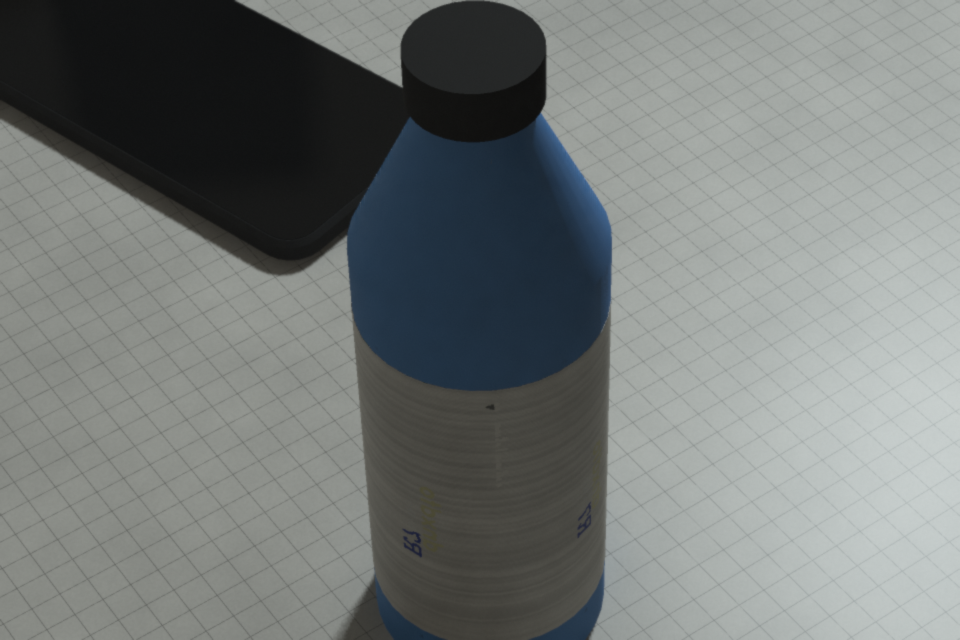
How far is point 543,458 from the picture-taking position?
1.816 ft

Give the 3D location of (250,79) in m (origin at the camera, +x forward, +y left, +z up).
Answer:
(0.760, 0.071, 0.075)

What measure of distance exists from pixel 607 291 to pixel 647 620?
0.117 metres

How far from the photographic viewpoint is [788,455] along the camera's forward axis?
2.162 feet

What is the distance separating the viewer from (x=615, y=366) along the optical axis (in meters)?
0.683

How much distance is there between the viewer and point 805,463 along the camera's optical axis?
657mm

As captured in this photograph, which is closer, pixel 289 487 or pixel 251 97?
pixel 289 487

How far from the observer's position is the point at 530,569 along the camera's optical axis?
580 mm

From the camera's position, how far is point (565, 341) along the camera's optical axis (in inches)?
20.90

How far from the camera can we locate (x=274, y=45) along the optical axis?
2.530 ft

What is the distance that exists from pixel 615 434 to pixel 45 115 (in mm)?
214

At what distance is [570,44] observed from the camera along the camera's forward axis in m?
0.781

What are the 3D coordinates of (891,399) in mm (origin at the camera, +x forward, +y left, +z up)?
(672, -113, -22)

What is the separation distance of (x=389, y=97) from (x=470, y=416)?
0.767ft

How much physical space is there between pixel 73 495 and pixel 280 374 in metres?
0.068

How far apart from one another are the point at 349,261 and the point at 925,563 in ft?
0.621

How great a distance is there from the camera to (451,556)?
576 mm

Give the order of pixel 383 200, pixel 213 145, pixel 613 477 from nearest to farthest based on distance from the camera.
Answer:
1. pixel 383 200
2. pixel 613 477
3. pixel 213 145

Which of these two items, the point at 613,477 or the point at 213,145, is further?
the point at 213,145

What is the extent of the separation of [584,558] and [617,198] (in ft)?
0.550

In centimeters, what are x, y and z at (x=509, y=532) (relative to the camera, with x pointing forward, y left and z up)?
(56.8, -0.7, -4.9)

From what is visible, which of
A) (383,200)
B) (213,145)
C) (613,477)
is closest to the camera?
(383,200)

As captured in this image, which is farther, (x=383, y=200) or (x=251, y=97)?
(x=251, y=97)
